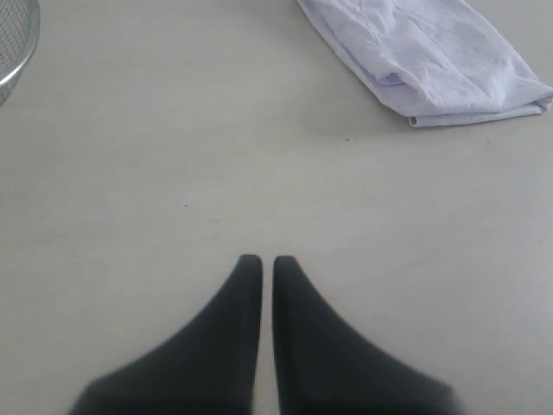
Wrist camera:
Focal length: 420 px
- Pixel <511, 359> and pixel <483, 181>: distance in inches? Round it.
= 7
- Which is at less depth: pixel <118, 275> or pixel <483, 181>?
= pixel <118, 275>
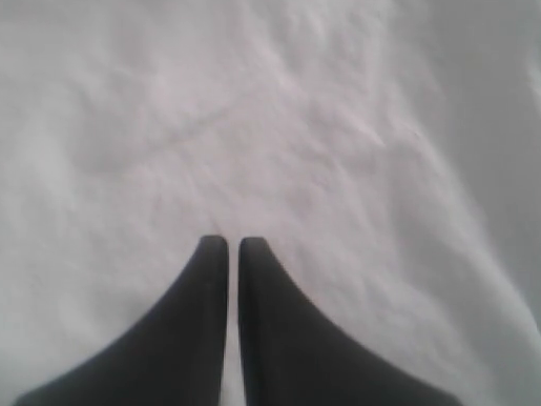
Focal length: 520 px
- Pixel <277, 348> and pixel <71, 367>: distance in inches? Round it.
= 5
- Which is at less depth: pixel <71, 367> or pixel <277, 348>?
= pixel <277, 348>
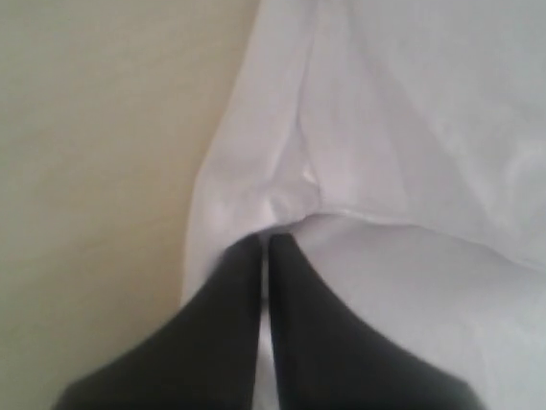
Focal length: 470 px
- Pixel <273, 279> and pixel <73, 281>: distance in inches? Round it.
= 2
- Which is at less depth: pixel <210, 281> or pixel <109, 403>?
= pixel <109, 403>
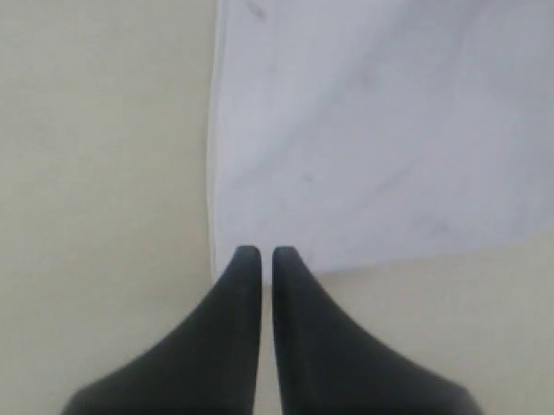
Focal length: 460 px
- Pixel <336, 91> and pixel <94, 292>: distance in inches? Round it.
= 5
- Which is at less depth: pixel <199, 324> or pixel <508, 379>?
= pixel <199, 324>
